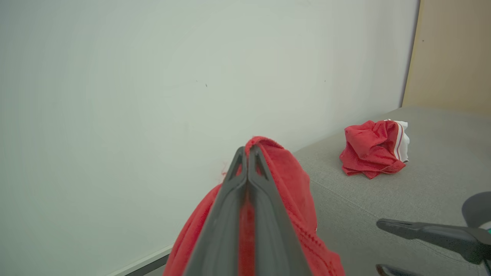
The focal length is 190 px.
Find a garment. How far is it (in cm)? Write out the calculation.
Pixel: (374, 154)
Endpoints: (373, 122), (375, 176)
Size in pixels = √((375 - 373)² + (176 - 122)²) = 54 px
True size ≈ 14.5 cm
Distance from the camera = focal length × true size / size in pixels = 190 × 14.5 / 54 = 51.0 cm
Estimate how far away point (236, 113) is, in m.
0.647
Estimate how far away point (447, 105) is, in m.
0.941
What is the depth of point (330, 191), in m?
0.488
